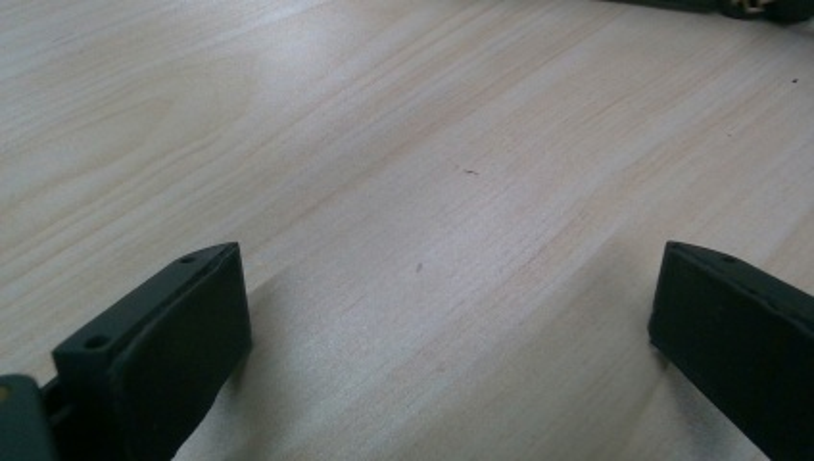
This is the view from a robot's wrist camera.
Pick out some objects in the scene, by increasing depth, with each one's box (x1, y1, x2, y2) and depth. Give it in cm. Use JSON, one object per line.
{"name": "black object", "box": [0, 244, 251, 461], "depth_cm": 6.2}
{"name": "black object", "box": [649, 242, 814, 461], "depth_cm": 7.2}

